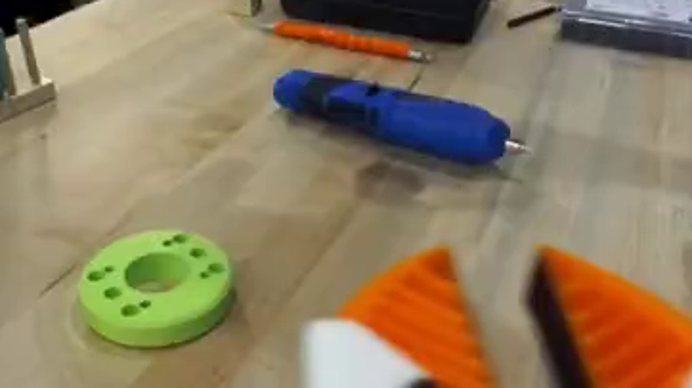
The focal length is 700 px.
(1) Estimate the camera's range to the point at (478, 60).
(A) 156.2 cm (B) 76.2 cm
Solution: (B)
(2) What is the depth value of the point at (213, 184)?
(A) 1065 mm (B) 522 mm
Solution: (B)
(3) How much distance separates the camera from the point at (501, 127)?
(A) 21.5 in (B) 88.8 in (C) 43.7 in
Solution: (A)
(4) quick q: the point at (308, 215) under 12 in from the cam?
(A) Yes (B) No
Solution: (B)
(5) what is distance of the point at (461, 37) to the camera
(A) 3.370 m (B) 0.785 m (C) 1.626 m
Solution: (B)
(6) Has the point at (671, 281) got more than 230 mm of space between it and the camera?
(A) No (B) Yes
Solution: (B)
